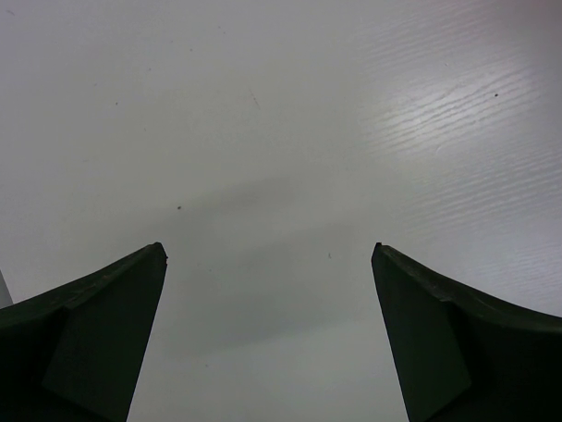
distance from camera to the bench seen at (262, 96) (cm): 27.7
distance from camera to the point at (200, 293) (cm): 30.8
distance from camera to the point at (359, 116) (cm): 26.5
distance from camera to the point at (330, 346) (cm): 29.3
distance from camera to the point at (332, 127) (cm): 27.0
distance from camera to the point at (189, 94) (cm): 28.7
